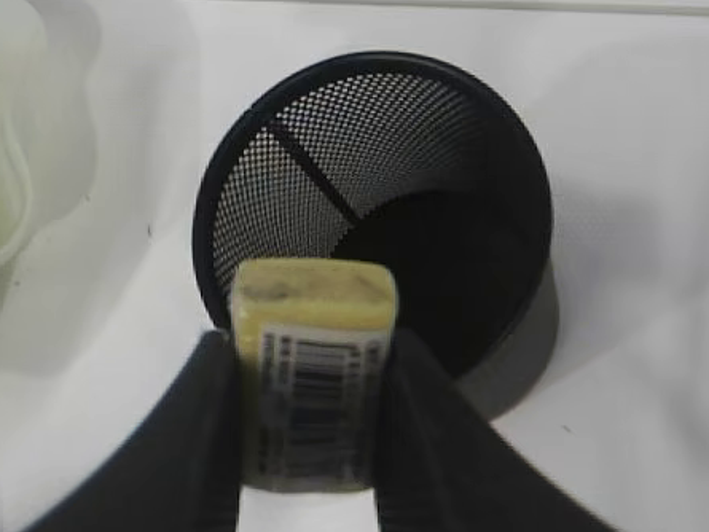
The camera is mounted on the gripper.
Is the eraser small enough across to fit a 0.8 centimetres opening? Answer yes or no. no
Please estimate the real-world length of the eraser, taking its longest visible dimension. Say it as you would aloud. three centimetres
